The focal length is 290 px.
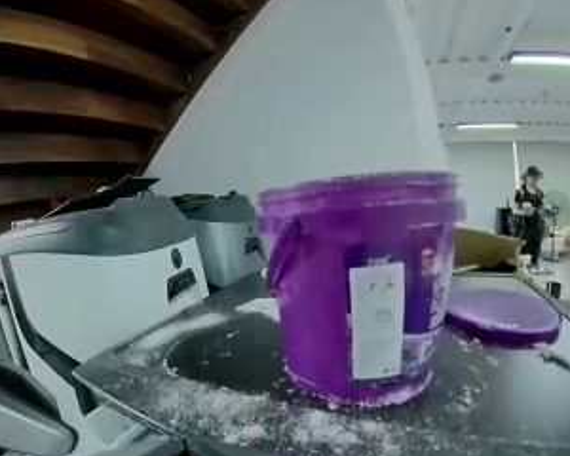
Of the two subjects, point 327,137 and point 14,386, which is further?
point 327,137

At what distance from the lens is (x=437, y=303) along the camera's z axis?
20.5cm

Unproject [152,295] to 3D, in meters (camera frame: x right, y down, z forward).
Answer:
(-0.279, 0.139, 0.557)

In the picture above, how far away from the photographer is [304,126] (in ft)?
5.067

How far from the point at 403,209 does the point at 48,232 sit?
0.609 m

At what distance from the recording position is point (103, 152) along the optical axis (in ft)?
4.905

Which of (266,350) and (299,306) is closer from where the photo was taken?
(299,306)

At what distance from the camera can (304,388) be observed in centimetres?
22.6

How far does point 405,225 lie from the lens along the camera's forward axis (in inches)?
7.18

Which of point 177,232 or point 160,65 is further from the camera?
point 160,65

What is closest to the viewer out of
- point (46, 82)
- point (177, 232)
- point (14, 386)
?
point (14, 386)

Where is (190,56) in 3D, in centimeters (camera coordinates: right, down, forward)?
(-45.5, -98.6, 150.7)

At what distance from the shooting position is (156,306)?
1.839ft

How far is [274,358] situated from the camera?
0.937 ft

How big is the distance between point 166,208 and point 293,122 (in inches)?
41.18

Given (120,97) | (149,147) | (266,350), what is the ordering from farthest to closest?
1. (149,147)
2. (120,97)
3. (266,350)

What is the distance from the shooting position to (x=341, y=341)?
0.658 ft

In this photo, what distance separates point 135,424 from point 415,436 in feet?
0.869

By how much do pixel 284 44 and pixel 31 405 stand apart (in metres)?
1.777

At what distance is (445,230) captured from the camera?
19.3cm

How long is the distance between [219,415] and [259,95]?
1.638 meters

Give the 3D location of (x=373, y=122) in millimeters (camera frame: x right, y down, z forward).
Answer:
(440, -515, 1475)

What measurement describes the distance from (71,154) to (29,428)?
5.335ft
